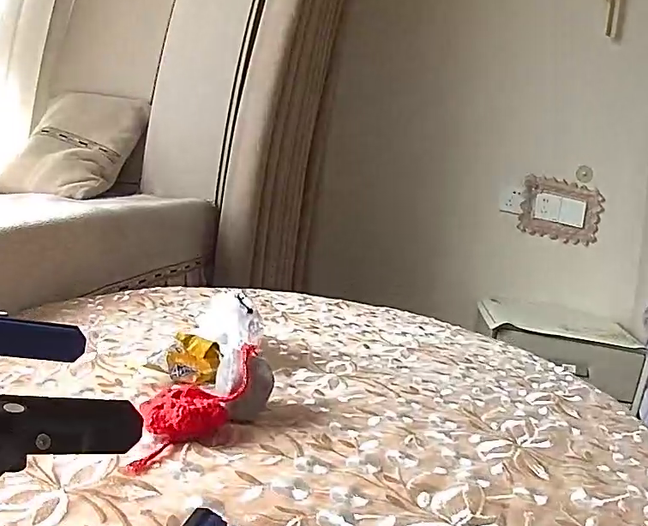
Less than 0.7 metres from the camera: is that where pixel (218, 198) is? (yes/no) no
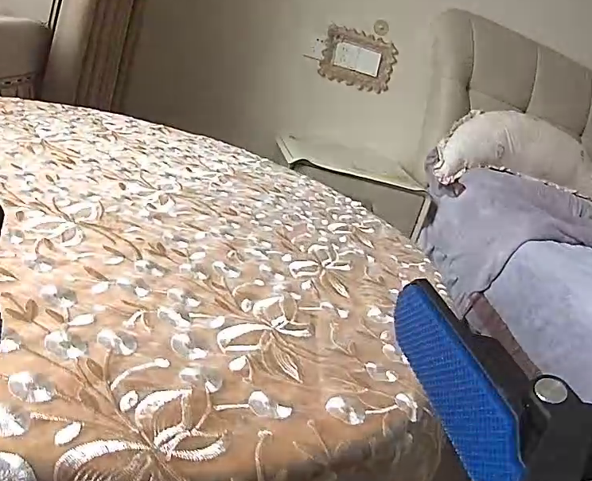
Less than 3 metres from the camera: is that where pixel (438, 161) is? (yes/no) yes
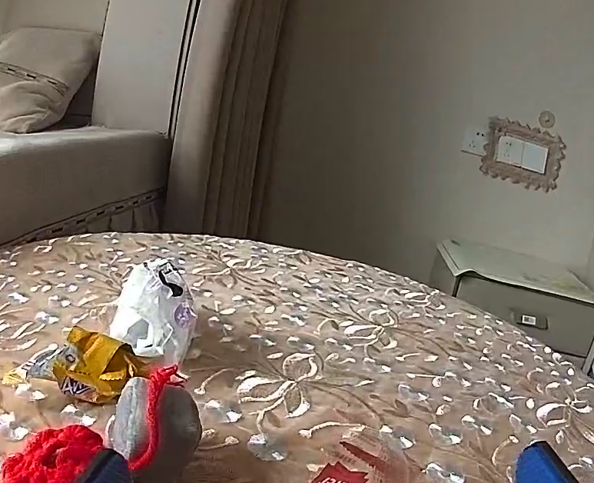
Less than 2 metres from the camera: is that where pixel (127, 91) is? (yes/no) yes
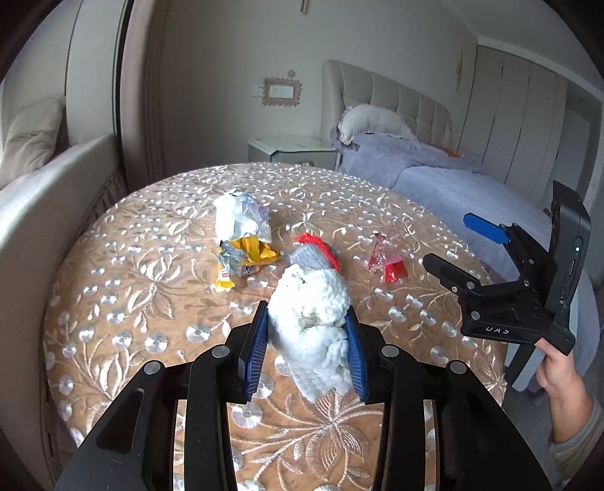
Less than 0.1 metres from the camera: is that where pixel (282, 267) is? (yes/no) no
